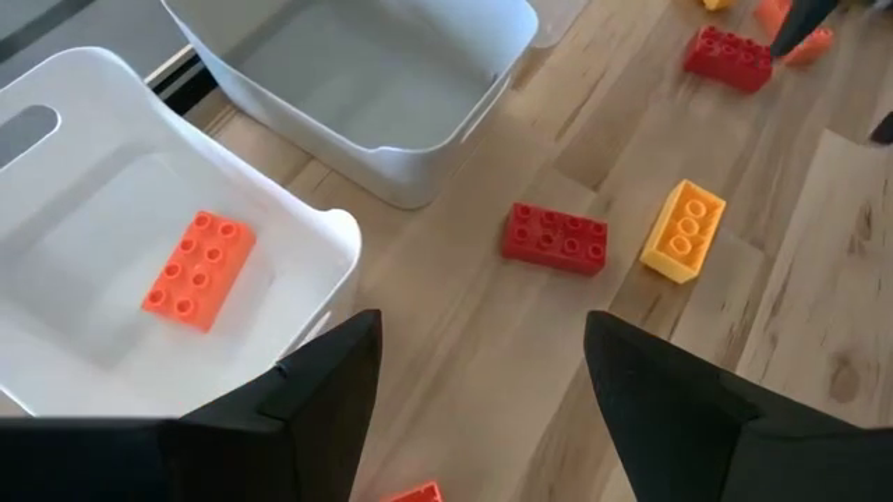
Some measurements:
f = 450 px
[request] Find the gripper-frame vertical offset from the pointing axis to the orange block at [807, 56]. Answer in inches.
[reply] The gripper should go 3.3 inches up.
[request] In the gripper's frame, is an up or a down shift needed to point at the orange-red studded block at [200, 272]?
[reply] You'd move down.
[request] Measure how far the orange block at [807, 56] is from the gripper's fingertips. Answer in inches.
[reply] I estimate 17.6 inches.
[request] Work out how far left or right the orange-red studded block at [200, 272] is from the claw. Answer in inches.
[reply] Best guess: 5.8 inches left.
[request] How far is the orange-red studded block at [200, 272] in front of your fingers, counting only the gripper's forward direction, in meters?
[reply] Roughly 0.130 meters.
